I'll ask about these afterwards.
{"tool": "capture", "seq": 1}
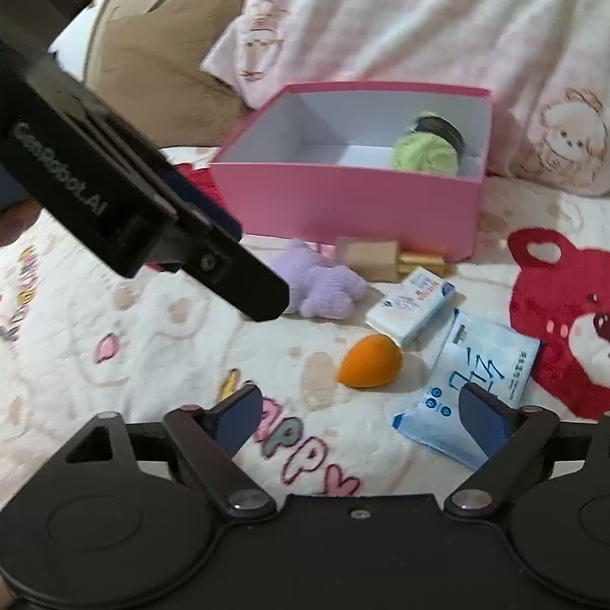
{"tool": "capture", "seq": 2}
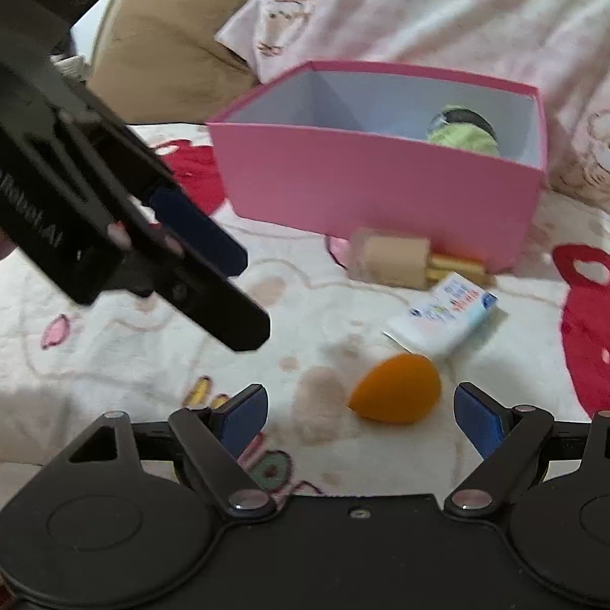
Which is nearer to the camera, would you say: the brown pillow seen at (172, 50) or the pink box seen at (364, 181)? The pink box
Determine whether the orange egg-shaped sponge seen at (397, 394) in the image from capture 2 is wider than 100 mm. No
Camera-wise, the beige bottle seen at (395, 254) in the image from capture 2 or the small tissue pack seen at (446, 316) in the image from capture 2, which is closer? The small tissue pack
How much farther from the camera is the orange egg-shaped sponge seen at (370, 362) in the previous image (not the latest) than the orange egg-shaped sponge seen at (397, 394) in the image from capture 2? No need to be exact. 81 mm
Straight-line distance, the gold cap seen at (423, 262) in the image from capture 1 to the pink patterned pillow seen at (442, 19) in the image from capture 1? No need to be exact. 328 mm
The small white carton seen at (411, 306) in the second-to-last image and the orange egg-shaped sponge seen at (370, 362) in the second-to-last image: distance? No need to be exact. 71 mm
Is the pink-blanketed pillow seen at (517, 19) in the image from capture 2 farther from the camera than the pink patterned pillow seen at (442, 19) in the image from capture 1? No
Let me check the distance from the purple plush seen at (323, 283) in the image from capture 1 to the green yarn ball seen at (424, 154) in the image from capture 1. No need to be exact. 184 mm
